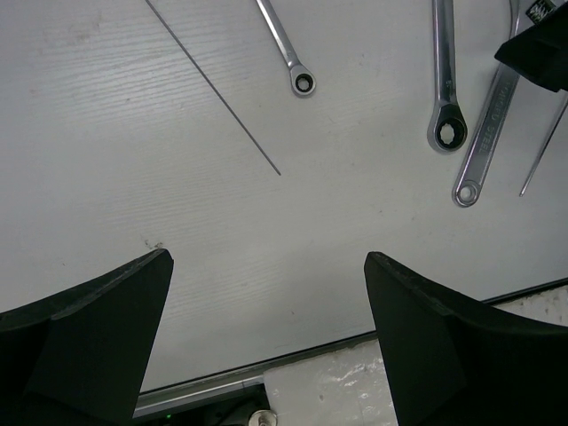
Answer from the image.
Sideways bump of the ratchet wrench at (462, 193) with the gripper: leading edge is right or left, camera view?
right
If a laser dot intended for the ratchet wrench at (462, 193) fell on the spanner at (303, 79), would the dot be off to the right or left of where it should be?
left
If this image were a map with north pointing down, which of the spanner at (303, 79) or the ratchet wrench at (462, 193) would lie further north?
the ratchet wrench
In a Cartesian frame with y pointing up over the image, would subtracting the y of the ratchet wrench at (462, 193) from the y of the spanner at (303, 79) give a negative or positive number?
positive
